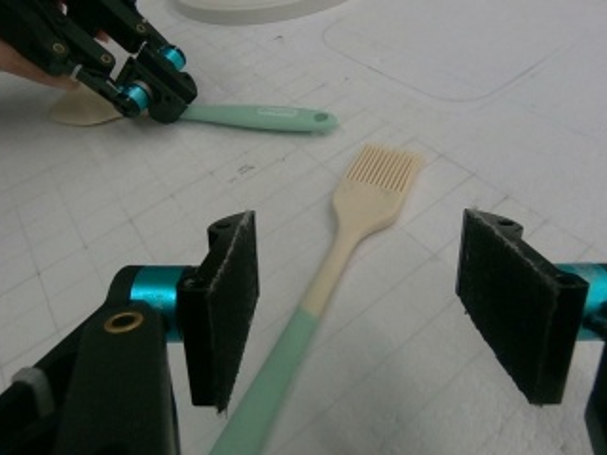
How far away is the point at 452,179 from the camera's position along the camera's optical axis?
194 millimetres

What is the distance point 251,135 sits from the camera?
241mm

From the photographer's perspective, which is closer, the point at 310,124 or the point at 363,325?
the point at 363,325

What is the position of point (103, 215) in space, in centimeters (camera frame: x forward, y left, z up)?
(21.8, 10.4, 0.6)

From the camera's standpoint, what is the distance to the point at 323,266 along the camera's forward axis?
17.1 centimetres

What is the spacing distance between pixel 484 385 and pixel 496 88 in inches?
6.82

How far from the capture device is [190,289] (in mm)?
73

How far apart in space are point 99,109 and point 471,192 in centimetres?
24.6

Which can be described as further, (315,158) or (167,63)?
(167,63)

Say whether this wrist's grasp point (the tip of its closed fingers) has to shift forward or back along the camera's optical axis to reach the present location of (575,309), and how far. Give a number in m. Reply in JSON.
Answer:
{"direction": "back", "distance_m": 0.046}

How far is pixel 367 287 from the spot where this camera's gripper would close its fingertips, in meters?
0.058

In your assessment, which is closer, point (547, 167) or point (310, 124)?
point (547, 167)

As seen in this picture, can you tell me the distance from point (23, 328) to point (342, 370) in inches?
5.49

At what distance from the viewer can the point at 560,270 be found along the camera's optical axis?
7.0 cm

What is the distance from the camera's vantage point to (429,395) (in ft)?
0.445

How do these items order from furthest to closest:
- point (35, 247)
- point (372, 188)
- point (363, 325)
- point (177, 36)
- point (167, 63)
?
point (177, 36) → point (167, 63) → point (35, 247) → point (372, 188) → point (363, 325)

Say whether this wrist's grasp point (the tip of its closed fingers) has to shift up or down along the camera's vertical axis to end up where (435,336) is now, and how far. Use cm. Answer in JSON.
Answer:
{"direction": "down", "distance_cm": 3.3}

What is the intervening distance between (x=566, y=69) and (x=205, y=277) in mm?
254

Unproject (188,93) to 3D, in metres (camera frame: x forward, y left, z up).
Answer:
(0.251, 0.069, 0.081)

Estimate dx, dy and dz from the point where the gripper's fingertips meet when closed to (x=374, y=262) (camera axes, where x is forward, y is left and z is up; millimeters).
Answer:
(60, -17, -8)

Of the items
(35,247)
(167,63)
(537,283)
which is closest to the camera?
(537,283)

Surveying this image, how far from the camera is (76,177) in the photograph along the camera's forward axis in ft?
0.798

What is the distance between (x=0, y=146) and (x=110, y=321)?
0.912 ft

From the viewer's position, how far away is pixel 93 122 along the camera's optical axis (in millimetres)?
276

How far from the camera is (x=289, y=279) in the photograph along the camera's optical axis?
174 millimetres

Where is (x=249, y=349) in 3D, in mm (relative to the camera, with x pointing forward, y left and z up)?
(157, 20, -46)

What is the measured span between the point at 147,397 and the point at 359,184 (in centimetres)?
15.1
